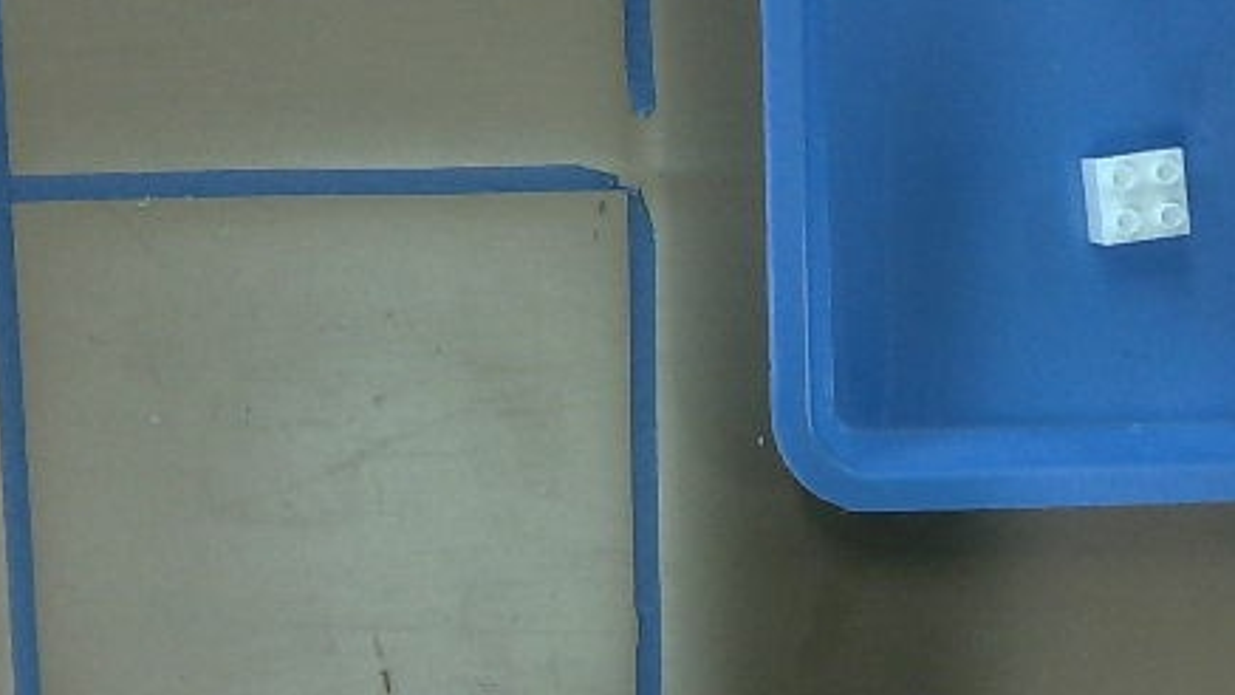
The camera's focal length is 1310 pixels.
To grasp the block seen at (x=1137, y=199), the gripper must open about 4 cm.
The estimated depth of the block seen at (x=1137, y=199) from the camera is 48 cm.
